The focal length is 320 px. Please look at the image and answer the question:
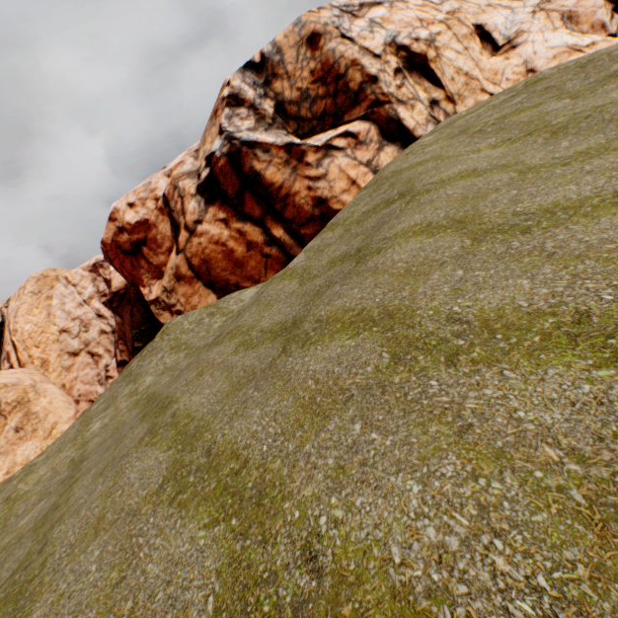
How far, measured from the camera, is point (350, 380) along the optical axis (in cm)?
429

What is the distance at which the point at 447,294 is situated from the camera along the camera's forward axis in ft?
15.7

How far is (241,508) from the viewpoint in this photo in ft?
11.6

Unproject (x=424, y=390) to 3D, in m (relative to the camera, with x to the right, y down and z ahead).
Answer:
(1.25, 0.88, 3.44)

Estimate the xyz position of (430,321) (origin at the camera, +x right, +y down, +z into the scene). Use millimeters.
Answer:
(1706, 169, 4433)

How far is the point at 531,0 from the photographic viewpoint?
25.4m

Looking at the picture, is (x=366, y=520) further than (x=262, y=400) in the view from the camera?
No

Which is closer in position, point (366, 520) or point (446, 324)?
point (366, 520)

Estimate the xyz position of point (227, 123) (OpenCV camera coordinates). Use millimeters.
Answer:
(-5358, -12193, 20700)

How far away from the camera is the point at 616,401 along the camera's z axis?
2.38 m

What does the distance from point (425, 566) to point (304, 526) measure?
3.81 ft

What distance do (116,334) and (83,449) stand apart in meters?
25.3

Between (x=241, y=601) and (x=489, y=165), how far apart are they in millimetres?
10439

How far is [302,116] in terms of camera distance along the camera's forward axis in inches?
806

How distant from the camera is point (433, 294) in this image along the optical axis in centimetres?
498

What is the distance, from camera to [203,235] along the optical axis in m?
21.5

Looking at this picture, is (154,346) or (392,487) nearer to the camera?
(392,487)

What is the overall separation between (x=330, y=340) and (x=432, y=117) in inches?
754

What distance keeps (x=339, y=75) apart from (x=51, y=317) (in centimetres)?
5943

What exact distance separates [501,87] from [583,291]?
2501 cm

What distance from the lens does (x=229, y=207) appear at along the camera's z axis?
2063 cm

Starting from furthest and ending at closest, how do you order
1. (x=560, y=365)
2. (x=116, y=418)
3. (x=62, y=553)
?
(x=116, y=418)
(x=62, y=553)
(x=560, y=365)

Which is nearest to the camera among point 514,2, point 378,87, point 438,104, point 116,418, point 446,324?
point 446,324
